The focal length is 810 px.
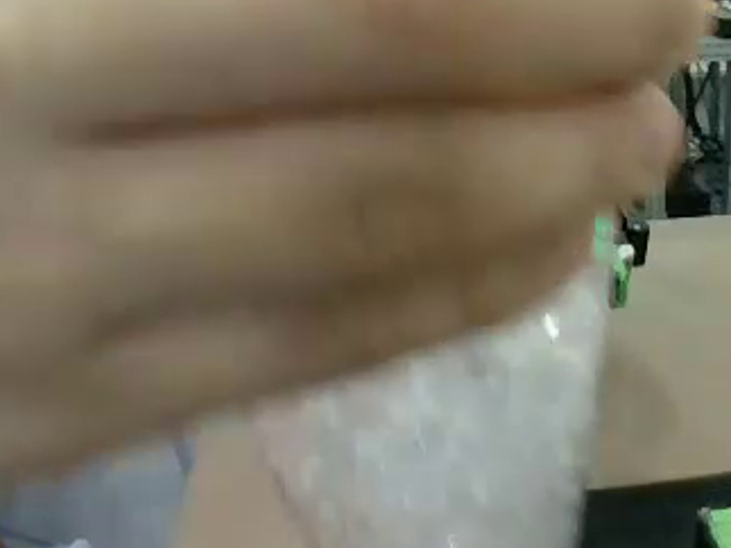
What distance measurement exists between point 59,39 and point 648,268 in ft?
2.248

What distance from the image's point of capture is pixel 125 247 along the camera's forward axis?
3.11 inches

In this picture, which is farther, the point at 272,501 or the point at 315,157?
the point at 272,501

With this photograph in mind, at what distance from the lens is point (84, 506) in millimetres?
1820

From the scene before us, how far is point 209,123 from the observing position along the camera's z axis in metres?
0.080

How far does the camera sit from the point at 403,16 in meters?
0.074

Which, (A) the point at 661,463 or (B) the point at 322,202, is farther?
(A) the point at 661,463

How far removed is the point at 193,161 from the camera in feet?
0.260

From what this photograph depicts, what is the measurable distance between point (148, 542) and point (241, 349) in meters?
1.765

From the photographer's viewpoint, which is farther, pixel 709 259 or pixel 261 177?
pixel 709 259

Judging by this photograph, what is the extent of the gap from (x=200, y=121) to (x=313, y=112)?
11 mm

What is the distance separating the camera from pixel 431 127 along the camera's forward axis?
8.4 cm

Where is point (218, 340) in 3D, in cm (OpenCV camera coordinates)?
(-1.6, 0.7, 8.8)

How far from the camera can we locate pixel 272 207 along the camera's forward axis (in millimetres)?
81

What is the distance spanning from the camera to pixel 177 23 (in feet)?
0.234

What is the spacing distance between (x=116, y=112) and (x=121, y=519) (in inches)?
73.64

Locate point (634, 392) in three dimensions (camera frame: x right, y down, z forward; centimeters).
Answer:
(18.6, 8.2, 53.8)
